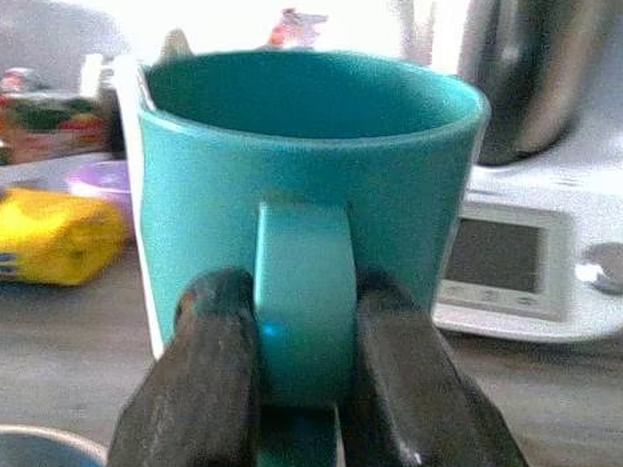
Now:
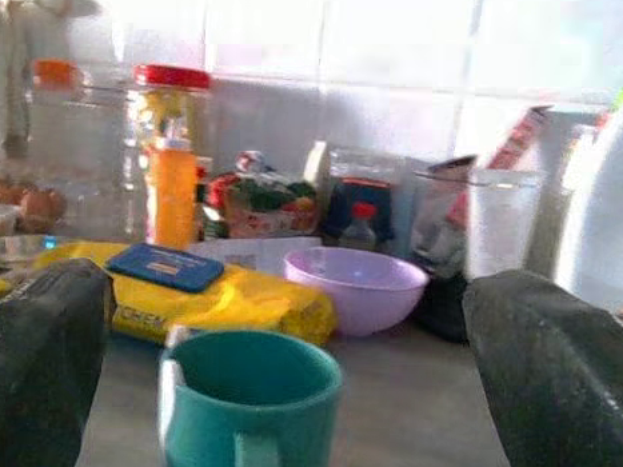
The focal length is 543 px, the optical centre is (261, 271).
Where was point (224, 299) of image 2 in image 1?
[2, 220]
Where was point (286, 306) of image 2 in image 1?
[68, 217]
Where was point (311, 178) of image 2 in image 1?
[90, 93]
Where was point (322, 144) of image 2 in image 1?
[97, 57]
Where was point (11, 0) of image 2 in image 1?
out of view
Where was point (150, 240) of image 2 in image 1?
out of view
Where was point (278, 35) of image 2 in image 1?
out of view
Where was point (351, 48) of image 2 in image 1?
out of view
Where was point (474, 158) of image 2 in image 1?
hidden
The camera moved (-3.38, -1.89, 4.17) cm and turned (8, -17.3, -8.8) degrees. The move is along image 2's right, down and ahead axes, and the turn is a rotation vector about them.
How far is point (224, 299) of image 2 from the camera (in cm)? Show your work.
In image 1: (2, 220)
Lens distortion: small
Without the rotation = (2, 220) rotated by (-8, 17.3, 8.8) degrees = (187, 274)
Shift in x = 187 - 224 = -37 px
Pixels from centre = 187 - 261 = -74 px
Depth = (focal length × move right - pixels from centre × move ahead) / shift = (543 × (-3.38) - (-74) × 4.17) / (-37) = (-1835.34 - (-308.58)) / (-37) = -1526.76 / (-37) = 41.3 cm
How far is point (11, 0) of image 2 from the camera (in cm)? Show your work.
In image 1: out of view, so can't triangulate
Depth ≈ 88.7 cm
